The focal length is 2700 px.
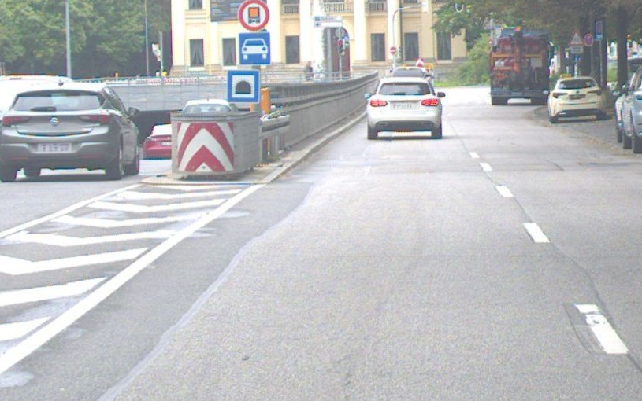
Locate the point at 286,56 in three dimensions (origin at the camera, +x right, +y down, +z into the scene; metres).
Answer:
(-0.63, -2.60, 48.74)

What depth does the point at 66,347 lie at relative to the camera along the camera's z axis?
1503cm

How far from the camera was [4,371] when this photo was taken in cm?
1366

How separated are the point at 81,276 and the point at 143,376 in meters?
6.72

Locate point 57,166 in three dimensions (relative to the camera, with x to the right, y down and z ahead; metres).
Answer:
(-3.75, -0.48, 38.82)

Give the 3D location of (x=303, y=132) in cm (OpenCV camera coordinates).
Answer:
(-30, -119, 4753)

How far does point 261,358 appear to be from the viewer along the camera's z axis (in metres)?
14.4

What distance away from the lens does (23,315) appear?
680 inches

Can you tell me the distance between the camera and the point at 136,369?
45.9 feet

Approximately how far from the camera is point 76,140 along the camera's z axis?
38.6 meters

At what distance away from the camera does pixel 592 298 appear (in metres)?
18.2

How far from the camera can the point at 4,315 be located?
17248 mm

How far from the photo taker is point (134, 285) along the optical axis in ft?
63.1
